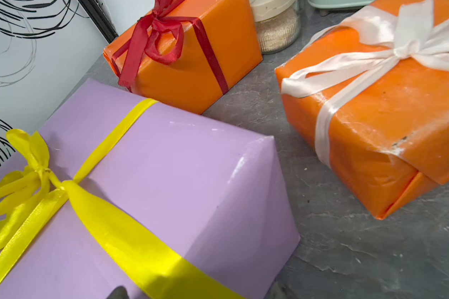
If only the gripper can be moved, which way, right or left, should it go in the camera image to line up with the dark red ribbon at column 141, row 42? left
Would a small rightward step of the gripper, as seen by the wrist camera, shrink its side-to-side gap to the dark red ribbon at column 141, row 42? no
